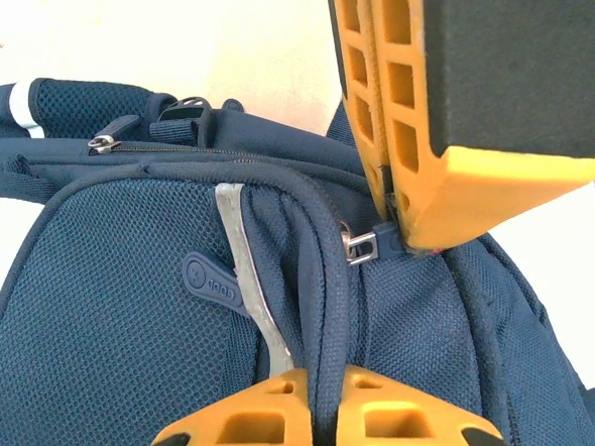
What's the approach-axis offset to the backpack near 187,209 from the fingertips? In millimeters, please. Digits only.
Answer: 38
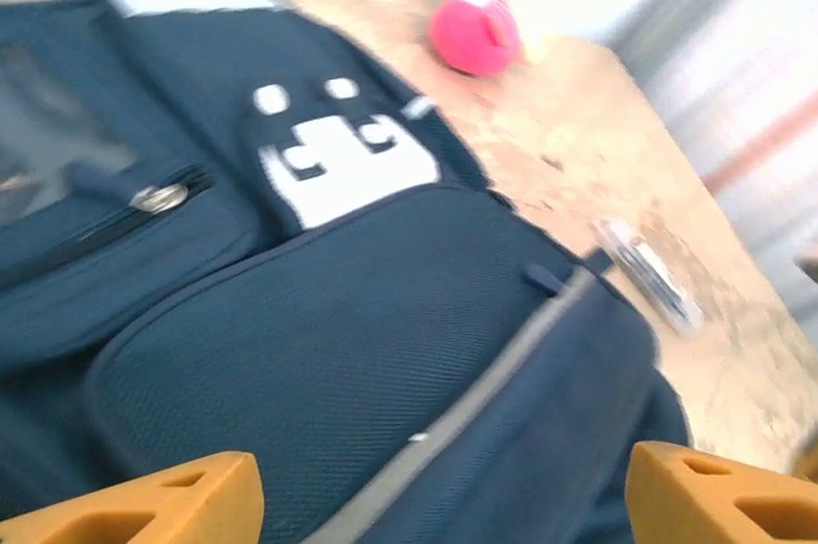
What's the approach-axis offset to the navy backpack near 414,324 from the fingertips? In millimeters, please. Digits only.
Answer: 125
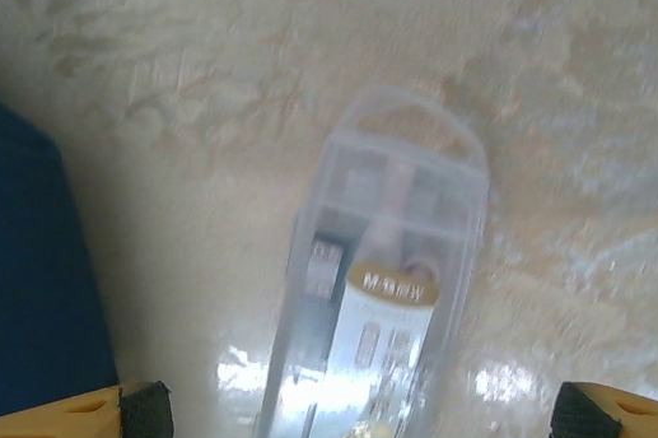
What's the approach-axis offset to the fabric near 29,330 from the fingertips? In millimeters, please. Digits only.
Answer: 22
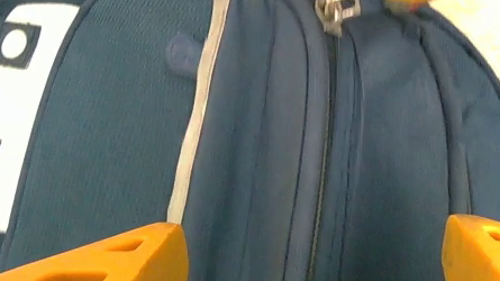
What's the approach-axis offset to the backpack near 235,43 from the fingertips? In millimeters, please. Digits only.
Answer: 69
